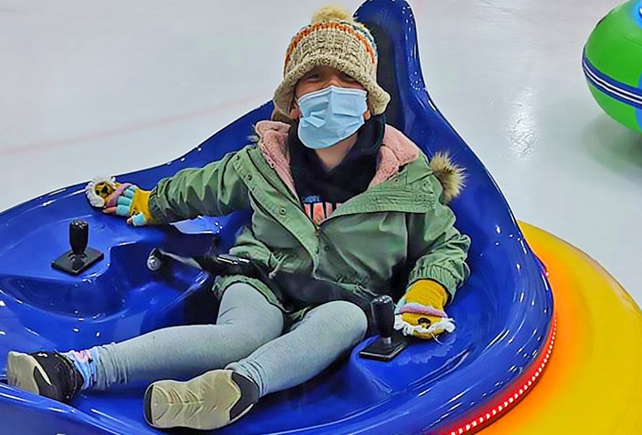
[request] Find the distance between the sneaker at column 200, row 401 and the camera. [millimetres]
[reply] About 3036 mm.
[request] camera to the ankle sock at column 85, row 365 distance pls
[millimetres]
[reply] Roughly 3136 mm from the viewpoint.
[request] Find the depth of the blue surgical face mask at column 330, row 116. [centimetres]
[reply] Roughly 333.9 cm.
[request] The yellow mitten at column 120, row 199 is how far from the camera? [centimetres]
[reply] I'd say 377.9 cm.
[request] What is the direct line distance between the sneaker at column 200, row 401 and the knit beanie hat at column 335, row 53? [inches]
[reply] About 31.0 in apart.
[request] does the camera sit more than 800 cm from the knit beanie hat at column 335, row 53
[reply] no
